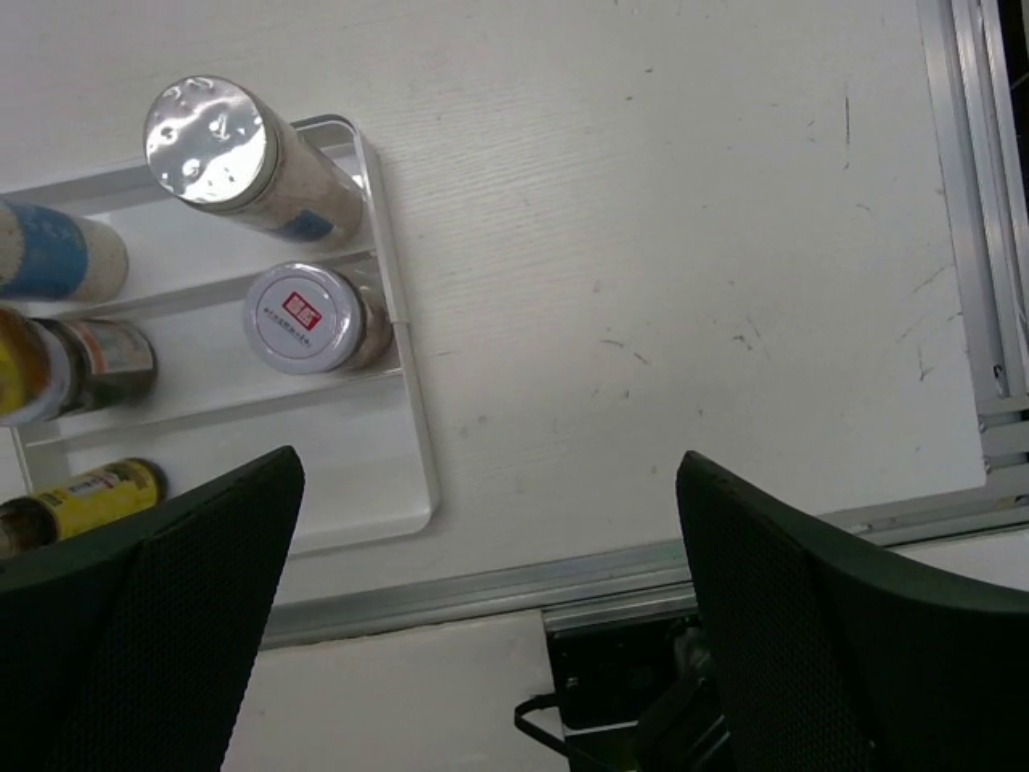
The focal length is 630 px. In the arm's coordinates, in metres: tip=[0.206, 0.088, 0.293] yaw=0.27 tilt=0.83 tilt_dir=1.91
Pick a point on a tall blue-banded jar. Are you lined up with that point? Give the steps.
Tall blue-banded jar: at (58, 256)
Spot straight below the gripper: (537, 395)
Error right in the image ~ -0.281 m
Error up in the image ~ 0.084 m
Image right, in the arm's axes = (cos(yaw), sin(yaw)) = (cos(0.27), sin(0.27)) = (0.964, 0.267)
Image up, in the arm's axes = (-sin(yaw), cos(yaw)) = (-0.267, 0.964)
Move = error right * image right + error up * image up = -0.281 * (0.964, 0.267) + 0.084 * (-0.267, 0.964) = (-0.293, 0.006) m
Target = tip + move = (0.206, 0.088) + (-0.293, 0.006) = (-0.087, 0.094) m
Distance to move = sqrt((-0.293)**2 + 0.006**2) = 0.293 m
Lined up (within 0.02 m)? 0.293 >= 0.02, so no
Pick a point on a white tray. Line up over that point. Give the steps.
White tray: at (219, 409)
Spot straight below the gripper: (537, 395)
Error right in the image ~ -0.222 m
Error up in the image ~ -0.011 m
Image right, in the arm's axes = (cos(yaw), sin(yaw)) = (cos(0.27), sin(0.27)) = (0.964, 0.267)
Image up, in the arm's axes = (-sin(yaw), cos(yaw)) = (-0.267, 0.964)
Move = error right * image right + error up * image up = -0.222 * (0.964, 0.267) + (-0.011) * (-0.267, 0.964) = (-0.211, -0.070) m
Target = tip + move = (0.206, 0.088) + (-0.211, -0.070) = (-0.005, 0.018) m
Distance to move = sqrt((-0.211)**2 + (-0.070)**2) = 0.222 m
Lined up before the move (within 0.02 m)? 0.222 >= 0.02, so no
